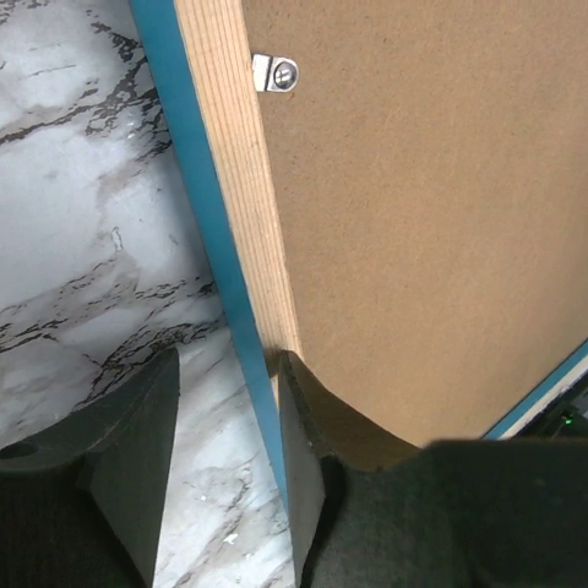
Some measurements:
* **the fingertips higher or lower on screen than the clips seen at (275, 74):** lower
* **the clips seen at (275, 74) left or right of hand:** right
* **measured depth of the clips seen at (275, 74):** 116 mm
